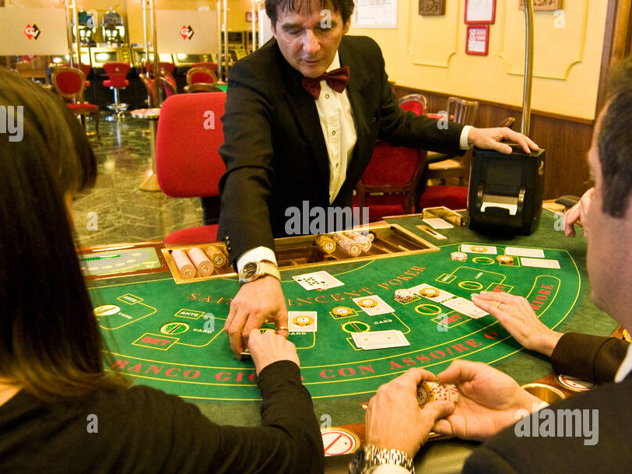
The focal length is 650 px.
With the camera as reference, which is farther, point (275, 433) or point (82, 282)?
point (275, 433)

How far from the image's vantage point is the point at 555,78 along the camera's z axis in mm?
5483

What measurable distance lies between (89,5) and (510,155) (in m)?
15.1

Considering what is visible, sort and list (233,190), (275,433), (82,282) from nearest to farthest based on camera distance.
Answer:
(82,282), (275,433), (233,190)

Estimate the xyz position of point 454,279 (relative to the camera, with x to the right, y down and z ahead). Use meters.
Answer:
(0.40, 0.12, 1.88)

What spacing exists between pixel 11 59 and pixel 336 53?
1439cm

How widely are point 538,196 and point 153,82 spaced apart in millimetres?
9063

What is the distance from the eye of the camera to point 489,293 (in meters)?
1.68

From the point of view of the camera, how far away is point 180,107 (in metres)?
2.98

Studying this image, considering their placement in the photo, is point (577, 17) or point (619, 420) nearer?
point (619, 420)

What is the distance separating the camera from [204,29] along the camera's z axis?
649cm

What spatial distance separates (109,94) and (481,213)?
45.6 ft

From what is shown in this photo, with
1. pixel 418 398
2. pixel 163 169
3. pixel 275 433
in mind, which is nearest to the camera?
pixel 275 433

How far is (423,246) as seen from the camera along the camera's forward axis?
2.18 m

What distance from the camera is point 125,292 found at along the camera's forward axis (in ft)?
5.82

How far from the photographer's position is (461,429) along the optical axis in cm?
118

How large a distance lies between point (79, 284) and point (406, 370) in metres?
0.78

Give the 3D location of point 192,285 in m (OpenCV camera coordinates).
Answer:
(-0.34, 0.14, 1.82)

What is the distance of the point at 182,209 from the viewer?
6.19 meters

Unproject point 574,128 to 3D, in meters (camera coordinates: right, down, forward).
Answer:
(2.09, -0.87, 5.28)

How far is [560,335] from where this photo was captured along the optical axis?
1.45 meters

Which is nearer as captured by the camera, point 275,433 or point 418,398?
point 275,433

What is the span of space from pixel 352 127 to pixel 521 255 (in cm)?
80
